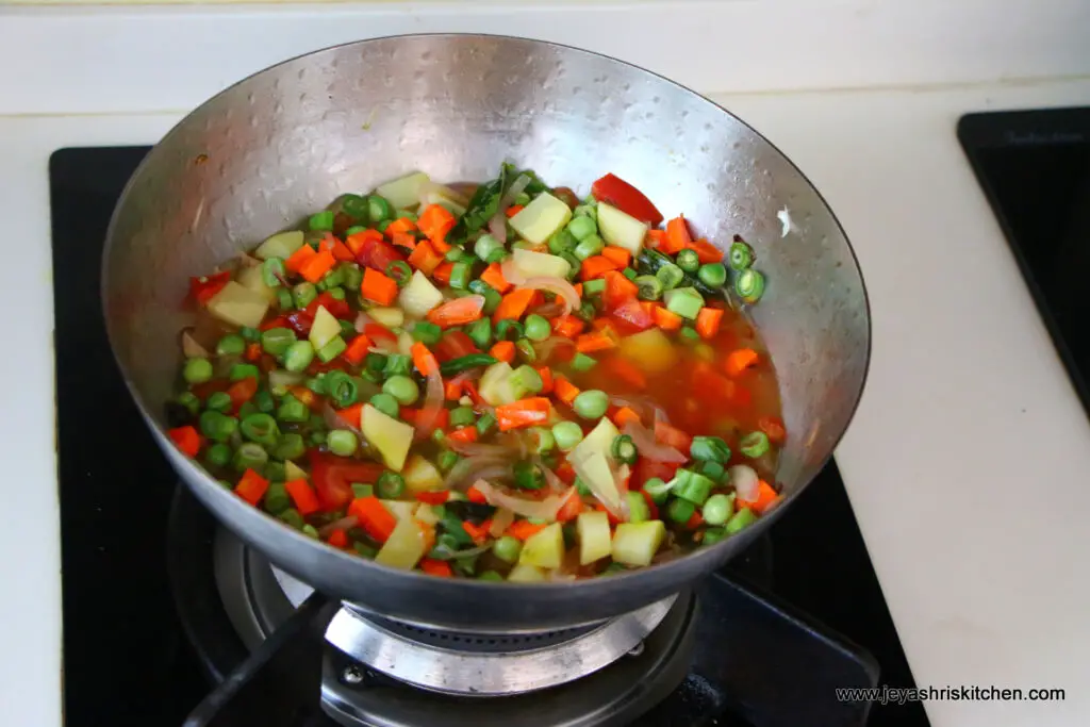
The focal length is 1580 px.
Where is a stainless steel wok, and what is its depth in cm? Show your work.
Location: (467, 138)
Opposite edges: (119, 210), (865, 302)
Apparent span = √((865 − 119)² + (302 − 210)²) = 752 px
Real span ≈ 25.8 cm
Depth = focal length × real span / apparent span = 1580 × 25.8 / 752 = 54.2 cm
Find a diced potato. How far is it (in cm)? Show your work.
Location: (387, 436)
Opposite edges: (364, 405), (405, 464)
Apparent span = √((405 − 364)² + (464 − 405)²) = 72 px
Real span ≈ 2.3 cm
Depth = focal length × real span / apparent span = 1580 × 2.3 / 72 = 50.5 cm
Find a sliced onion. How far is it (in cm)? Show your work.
Location: (524, 505)
Opposite edges: (473, 485), (562, 506)
Apparent span = √((562 − 473)² + (506 − 485)²) = 91 px
Real span ≈ 2.8 cm
Depth = focal length × real span / apparent span = 1580 × 2.8 / 91 = 48.6 cm
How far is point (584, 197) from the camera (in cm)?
58.6
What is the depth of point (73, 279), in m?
0.545
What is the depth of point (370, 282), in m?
0.551
